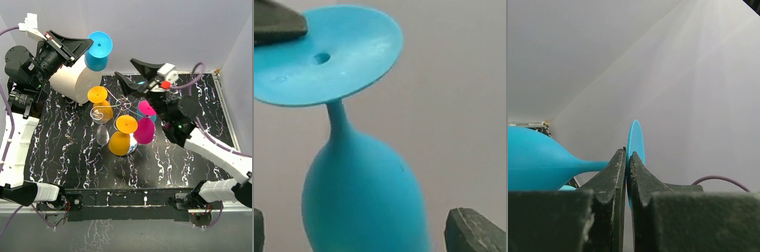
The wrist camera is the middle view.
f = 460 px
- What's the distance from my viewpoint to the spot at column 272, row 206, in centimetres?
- 84.9 centimetres
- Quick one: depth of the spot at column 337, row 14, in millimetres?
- 224 millimetres
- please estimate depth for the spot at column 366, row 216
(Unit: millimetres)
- 246 millimetres
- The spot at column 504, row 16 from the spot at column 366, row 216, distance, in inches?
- 19.5 inches
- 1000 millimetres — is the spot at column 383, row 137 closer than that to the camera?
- yep
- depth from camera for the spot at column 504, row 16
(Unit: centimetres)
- 65.8 centimetres
